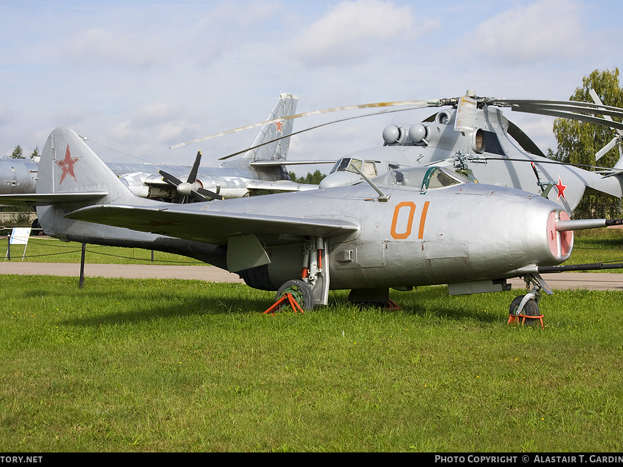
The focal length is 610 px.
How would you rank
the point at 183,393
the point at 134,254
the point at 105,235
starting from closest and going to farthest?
the point at 183,393
the point at 105,235
the point at 134,254

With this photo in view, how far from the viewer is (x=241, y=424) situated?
4.34m

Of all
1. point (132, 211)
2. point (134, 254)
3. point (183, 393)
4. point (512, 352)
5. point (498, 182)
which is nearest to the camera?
point (183, 393)

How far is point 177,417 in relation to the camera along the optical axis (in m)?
4.51

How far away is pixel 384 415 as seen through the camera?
4.55 meters

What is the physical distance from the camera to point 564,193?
16729mm

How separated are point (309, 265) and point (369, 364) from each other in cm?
330

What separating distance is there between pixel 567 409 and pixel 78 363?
15.4ft

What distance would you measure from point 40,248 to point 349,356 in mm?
27680

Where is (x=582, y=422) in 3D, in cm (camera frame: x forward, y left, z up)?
(434, -192, -134)

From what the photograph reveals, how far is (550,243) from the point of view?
760 centimetres

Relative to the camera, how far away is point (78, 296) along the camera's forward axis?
12625 millimetres

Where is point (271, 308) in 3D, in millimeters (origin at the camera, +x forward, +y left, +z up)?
(9117, 606, -1127)

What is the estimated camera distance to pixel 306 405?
4.83 metres

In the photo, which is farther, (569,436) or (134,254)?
(134,254)

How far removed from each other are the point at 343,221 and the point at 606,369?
14.0ft

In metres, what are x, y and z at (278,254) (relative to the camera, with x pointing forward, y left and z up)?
(9.88, 0.54, -0.34)

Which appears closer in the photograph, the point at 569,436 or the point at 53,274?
the point at 569,436

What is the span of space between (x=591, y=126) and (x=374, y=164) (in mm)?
36339

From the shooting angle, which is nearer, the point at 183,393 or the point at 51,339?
the point at 183,393

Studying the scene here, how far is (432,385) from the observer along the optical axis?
5384 mm

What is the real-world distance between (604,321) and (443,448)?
5902 millimetres

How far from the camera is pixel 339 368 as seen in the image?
236 inches
